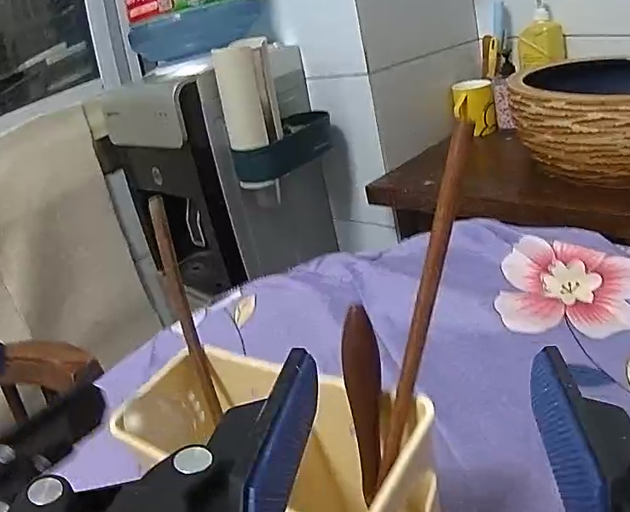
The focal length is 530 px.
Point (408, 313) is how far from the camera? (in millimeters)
505 mm
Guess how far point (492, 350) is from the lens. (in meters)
0.437 m
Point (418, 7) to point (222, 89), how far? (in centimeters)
42.6 cm
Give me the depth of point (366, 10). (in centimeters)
83.5 cm
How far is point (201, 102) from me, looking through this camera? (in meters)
0.825 m
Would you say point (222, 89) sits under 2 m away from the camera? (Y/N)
Y
